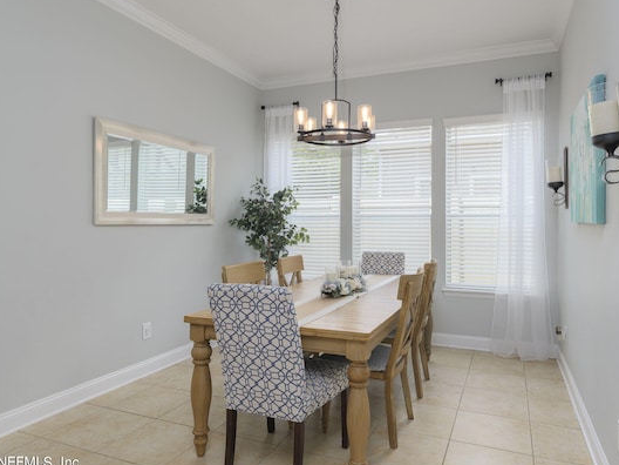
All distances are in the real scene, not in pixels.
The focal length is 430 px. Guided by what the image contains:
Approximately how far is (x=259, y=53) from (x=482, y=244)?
9.68ft

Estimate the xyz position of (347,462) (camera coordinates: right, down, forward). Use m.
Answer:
(0.20, 1.21, 2.27)

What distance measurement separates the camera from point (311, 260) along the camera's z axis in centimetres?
508

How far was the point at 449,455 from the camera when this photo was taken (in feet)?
7.62

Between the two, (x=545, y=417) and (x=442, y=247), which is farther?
(x=442, y=247)

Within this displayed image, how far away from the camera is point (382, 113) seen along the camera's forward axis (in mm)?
4640

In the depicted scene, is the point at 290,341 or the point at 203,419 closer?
the point at 290,341

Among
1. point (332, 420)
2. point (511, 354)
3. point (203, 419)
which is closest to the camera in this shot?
point (203, 419)

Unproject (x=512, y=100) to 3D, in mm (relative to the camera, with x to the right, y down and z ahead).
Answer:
(1938, -1256, 4059)

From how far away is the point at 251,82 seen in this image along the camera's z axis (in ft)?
16.6

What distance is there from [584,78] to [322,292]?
2182mm

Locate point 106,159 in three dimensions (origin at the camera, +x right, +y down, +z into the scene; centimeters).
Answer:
(-150, -54, 326)

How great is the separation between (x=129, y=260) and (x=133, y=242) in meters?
0.14

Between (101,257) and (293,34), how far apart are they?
2515 mm

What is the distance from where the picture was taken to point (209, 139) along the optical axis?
4.39m

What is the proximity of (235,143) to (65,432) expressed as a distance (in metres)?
3.11

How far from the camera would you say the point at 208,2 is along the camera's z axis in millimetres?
3415

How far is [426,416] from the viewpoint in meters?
2.79

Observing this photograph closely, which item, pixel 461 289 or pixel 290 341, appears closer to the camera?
pixel 290 341

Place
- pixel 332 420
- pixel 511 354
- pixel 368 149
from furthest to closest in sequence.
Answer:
pixel 368 149 > pixel 511 354 > pixel 332 420

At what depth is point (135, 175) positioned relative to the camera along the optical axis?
3.51 m

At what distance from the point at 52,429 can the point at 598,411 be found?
3143 millimetres

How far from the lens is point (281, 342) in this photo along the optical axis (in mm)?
1893
